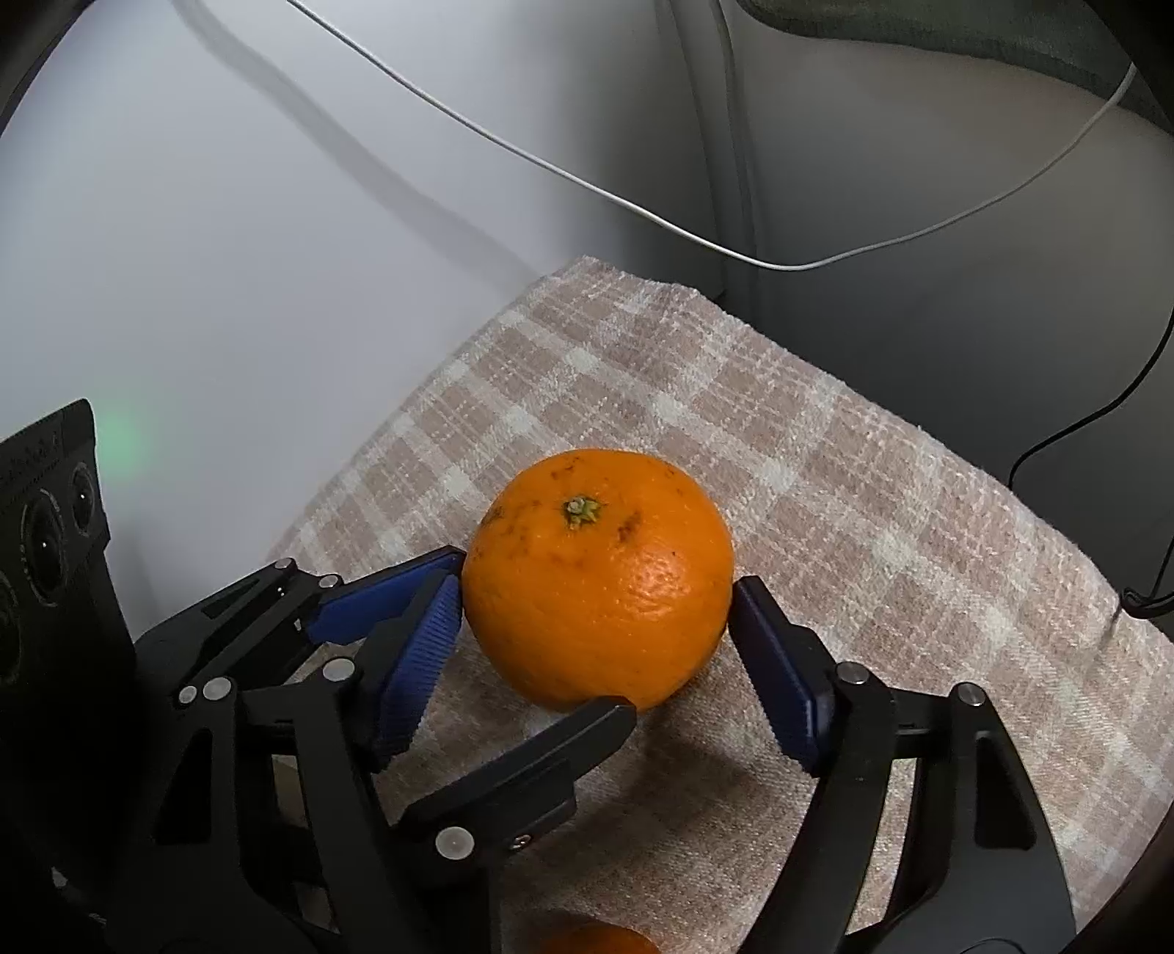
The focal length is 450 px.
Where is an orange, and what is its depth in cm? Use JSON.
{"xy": [599, 577], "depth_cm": 9.2}
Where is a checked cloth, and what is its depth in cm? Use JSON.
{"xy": [844, 478], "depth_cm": 13.5}
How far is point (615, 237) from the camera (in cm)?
26.0
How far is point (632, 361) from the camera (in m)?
0.185
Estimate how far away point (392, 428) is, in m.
0.209
